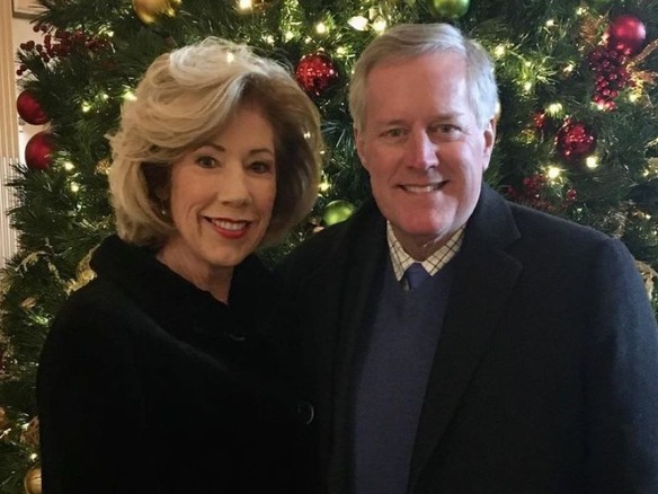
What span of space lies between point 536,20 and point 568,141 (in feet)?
0.99

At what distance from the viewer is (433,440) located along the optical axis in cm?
112

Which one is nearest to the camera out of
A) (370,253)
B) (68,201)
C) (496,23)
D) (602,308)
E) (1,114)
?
(602,308)

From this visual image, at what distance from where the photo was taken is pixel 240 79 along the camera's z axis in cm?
122

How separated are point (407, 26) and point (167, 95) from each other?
43cm

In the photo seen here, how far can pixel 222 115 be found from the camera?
3.91 ft

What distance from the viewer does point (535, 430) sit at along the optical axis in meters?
1.09

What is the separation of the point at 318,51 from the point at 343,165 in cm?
27

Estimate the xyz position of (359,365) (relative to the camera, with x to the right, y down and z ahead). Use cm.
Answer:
(5, 21, 128)

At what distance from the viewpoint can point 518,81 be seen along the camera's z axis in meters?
1.70

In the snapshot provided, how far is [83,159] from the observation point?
1896 mm

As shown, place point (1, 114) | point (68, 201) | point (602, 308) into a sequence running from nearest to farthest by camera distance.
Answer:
point (602, 308)
point (68, 201)
point (1, 114)

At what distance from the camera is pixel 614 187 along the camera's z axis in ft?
5.77

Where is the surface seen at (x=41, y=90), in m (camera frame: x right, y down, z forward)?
(-0.84, -0.46, 2.11)

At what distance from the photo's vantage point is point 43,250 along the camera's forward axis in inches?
85.8

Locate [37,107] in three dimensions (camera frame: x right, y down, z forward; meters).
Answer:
(-0.90, -0.43, 2.23)

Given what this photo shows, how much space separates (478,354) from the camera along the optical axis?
1.13m

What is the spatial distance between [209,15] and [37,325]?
0.97 metres

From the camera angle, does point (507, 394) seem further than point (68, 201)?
No

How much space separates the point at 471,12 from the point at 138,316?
44.2 inches

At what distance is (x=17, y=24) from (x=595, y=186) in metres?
6.67

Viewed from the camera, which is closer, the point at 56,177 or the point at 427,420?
the point at 427,420

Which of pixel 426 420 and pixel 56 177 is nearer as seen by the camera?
pixel 426 420
